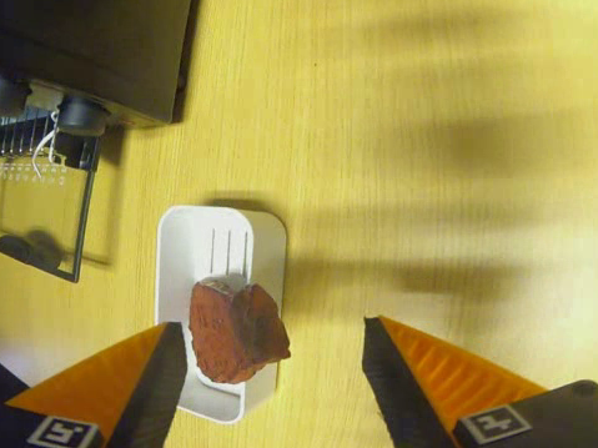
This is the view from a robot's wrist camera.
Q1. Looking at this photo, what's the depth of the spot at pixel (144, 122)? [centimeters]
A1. Around 30.2 cm.

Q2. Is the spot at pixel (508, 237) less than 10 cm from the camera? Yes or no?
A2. no

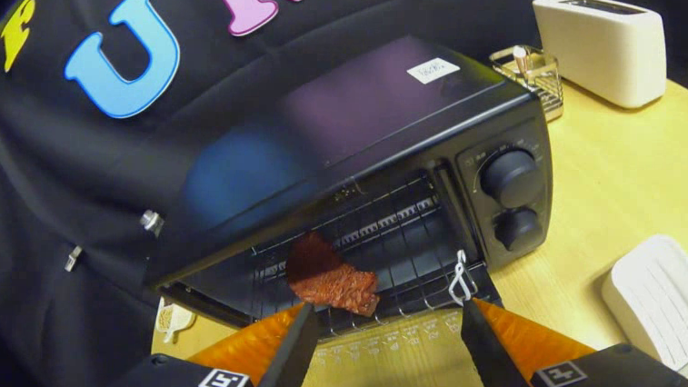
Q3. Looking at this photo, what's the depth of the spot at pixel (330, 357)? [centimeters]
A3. Around 27.4 cm.

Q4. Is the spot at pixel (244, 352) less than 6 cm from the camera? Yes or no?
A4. no

